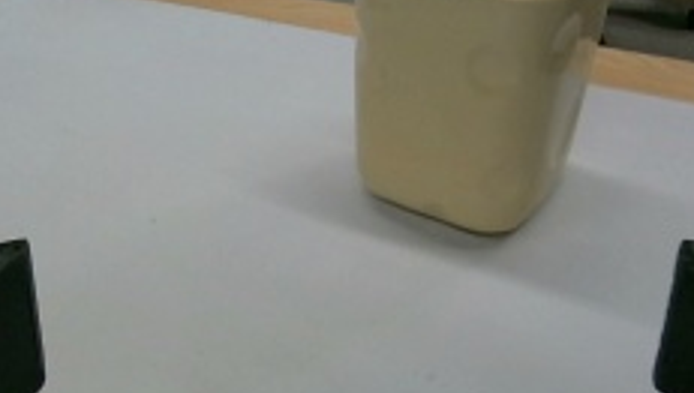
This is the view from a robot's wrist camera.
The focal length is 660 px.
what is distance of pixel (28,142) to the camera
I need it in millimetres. Somewhere near 356mm.
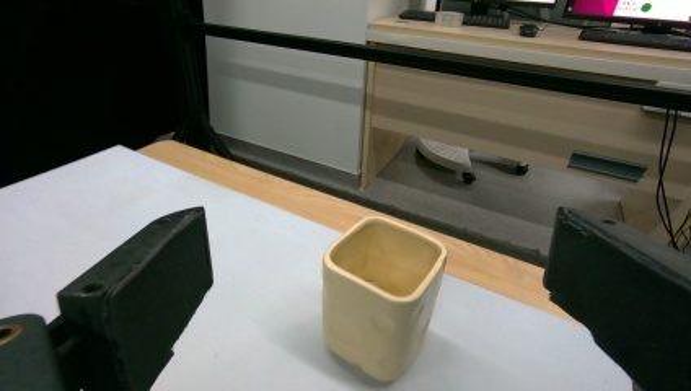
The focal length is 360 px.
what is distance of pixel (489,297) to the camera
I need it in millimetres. Somewhere near 387mm.
